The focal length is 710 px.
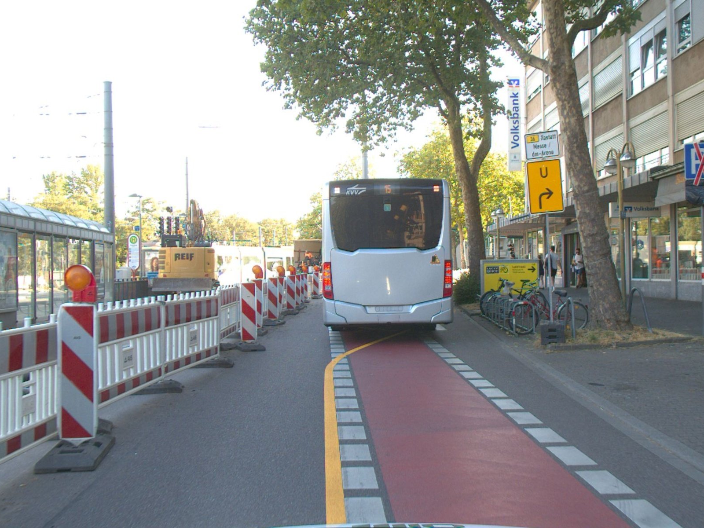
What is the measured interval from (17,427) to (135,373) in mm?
2542

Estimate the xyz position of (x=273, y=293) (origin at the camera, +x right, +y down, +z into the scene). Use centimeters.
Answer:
(-201, 73, 1844)

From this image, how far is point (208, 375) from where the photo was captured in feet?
32.8

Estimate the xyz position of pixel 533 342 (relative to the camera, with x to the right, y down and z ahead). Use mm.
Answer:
(3381, 1400, 13190)

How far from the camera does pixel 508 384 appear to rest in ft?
29.5

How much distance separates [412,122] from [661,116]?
8.47 m

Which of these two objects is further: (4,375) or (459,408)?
(459,408)

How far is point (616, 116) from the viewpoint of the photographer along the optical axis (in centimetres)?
2702

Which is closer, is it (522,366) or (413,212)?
(522,366)

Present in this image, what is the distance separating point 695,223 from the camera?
71.9 feet

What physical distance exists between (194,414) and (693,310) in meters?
14.3

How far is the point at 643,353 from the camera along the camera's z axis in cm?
1141

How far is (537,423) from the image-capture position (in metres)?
6.75

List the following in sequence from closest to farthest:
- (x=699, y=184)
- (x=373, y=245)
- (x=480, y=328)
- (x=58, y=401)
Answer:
1. (x=58, y=401)
2. (x=373, y=245)
3. (x=699, y=184)
4. (x=480, y=328)

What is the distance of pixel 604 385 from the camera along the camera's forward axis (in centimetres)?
874

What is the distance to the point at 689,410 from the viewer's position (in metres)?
7.30

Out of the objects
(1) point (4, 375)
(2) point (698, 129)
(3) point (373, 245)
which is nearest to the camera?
(1) point (4, 375)

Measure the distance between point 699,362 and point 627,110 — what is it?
1782 cm

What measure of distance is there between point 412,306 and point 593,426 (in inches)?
262

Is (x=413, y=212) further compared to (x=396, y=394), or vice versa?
(x=413, y=212)

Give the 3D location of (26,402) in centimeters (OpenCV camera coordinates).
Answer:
(-245, 100, 544)

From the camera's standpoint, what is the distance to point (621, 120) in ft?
87.0

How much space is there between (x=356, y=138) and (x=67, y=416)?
2644cm
